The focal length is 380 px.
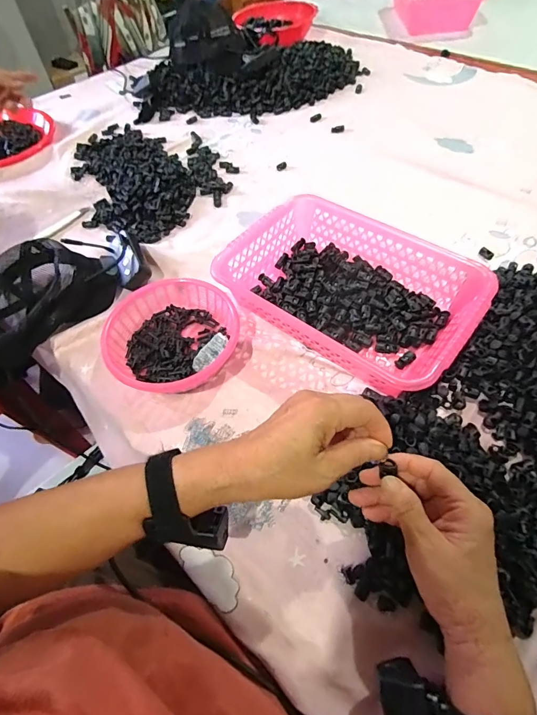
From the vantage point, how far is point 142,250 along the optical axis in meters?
0.60

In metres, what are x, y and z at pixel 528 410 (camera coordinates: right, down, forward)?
(0.283, 0.057, 0.435)

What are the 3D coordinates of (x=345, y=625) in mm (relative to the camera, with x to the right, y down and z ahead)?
(66, 233, 348)

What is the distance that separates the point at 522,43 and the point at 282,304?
114.6 centimetres

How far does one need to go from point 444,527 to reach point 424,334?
0.26 metres

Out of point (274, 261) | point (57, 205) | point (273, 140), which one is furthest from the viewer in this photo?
point (273, 140)

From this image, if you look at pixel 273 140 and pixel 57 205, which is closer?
pixel 57 205

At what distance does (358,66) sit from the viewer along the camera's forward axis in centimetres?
97.5

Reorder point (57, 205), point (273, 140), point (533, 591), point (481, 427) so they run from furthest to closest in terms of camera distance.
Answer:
point (273, 140) > point (57, 205) > point (481, 427) > point (533, 591)

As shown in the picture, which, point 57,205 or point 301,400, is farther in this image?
point 57,205

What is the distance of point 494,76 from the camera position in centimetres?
89.4

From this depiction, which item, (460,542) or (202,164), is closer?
(460,542)

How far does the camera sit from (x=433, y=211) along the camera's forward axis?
0.65m

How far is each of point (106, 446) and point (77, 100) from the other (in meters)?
0.96

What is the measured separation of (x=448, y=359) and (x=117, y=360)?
0.38 meters

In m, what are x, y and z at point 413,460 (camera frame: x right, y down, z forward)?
(0.120, 0.084, 0.329)

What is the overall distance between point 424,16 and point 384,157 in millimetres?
743

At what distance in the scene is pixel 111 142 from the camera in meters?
0.78

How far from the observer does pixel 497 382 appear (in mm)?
455

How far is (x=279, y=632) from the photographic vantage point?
35.3 cm

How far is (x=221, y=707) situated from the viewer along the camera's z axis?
0.883 feet

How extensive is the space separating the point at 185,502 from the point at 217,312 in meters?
0.31

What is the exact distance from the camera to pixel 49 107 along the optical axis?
3.062 ft
